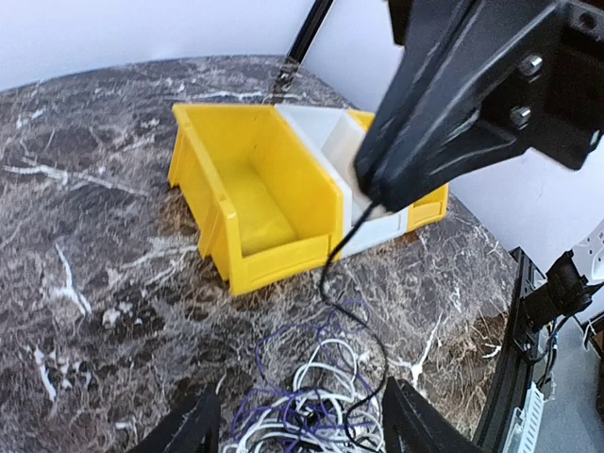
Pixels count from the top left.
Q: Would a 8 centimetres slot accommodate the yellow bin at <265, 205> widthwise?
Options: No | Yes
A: No
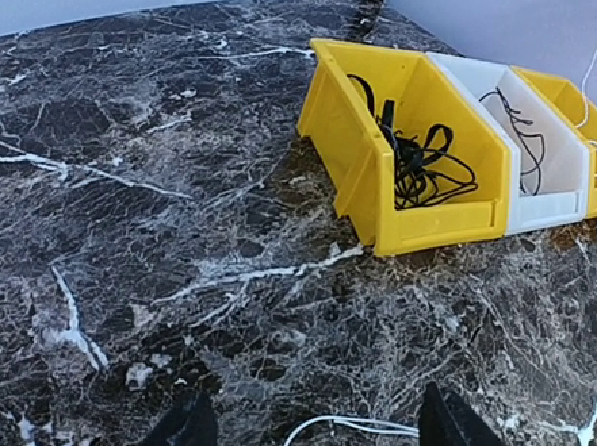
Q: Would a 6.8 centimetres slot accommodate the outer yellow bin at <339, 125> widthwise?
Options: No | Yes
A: No
